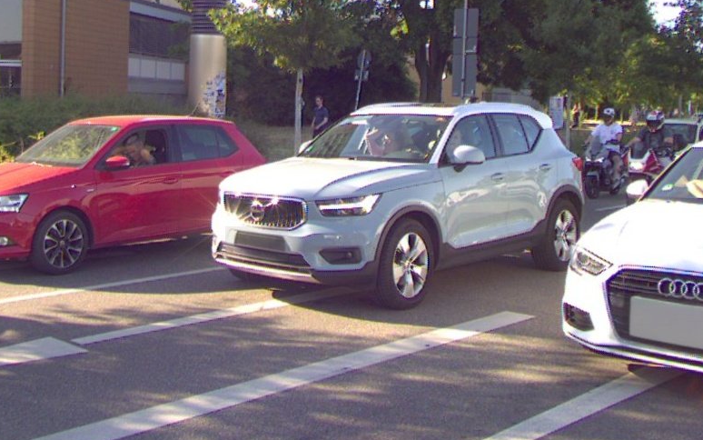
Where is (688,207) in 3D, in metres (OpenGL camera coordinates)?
(2.01, 0.09, -5.89)

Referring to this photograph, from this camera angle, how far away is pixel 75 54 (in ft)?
92.2

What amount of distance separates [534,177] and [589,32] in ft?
56.9

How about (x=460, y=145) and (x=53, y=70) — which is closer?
(x=460, y=145)

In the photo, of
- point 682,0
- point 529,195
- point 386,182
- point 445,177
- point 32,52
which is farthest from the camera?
point 682,0

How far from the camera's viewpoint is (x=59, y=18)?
27.0 meters

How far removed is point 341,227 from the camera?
22.9ft

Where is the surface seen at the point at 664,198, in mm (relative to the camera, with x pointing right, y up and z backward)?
(1986, 152, -6231)

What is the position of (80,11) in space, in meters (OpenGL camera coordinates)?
(-8.83, 6.51, -28.20)

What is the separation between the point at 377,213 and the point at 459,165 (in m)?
1.20

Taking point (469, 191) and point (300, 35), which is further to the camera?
point (300, 35)

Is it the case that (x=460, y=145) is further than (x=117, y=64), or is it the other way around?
(x=117, y=64)

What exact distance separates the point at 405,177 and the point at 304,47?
8.47 m

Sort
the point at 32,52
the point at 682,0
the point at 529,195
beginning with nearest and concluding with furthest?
the point at 529,195
the point at 32,52
the point at 682,0

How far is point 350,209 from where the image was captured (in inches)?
279

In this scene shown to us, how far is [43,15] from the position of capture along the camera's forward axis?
26063 millimetres

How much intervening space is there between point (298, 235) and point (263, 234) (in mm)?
328

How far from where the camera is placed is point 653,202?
20.2ft

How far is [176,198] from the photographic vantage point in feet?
30.6

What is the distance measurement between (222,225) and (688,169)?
3.60 meters

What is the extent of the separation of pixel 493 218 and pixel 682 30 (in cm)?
2830

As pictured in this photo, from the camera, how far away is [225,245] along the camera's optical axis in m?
7.66

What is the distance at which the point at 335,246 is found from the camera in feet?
23.1
